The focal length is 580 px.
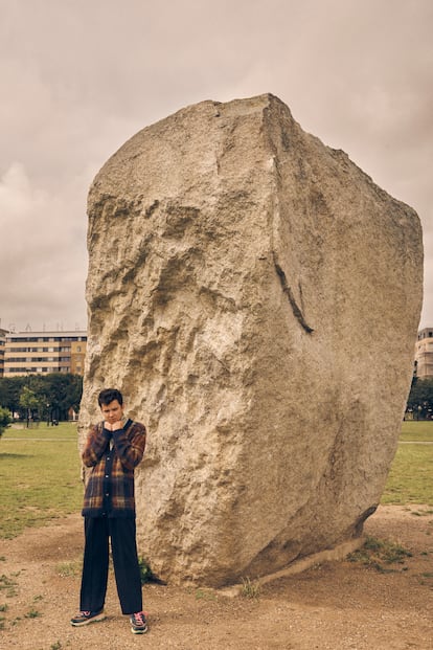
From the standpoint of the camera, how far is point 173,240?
6891mm

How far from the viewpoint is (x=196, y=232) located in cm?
671

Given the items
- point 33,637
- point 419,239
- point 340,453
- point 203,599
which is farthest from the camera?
point 419,239

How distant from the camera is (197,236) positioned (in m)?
6.71

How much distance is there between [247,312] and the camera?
20.6 feet

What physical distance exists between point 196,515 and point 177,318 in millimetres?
2297

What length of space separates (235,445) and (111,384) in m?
2.13

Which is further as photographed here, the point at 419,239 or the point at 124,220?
the point at 419,239

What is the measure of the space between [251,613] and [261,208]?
4329 mm

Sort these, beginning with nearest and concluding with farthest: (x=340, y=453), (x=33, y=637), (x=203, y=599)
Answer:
(x=33, y=637) → (x=203, y=599) → (x=340, y=453)

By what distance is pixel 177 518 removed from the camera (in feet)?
22.1

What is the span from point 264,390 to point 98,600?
2725mm

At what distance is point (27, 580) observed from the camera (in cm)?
716

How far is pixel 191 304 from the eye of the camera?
22.7 feet

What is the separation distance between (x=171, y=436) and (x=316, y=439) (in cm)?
181

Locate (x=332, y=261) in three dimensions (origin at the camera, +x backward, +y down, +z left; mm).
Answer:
(-7750, -860, -1558)

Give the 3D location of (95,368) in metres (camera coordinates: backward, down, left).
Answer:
(-7.75, 0.59, 1.63)

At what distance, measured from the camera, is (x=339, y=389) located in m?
7.42

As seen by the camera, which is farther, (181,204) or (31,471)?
(31,471)

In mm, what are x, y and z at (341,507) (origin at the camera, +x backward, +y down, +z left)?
(-7969, 2522, -1732)

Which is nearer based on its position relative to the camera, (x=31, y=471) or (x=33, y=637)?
(x=33, y=637)

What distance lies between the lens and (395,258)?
8.66 metres

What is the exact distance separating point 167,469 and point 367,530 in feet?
16.7
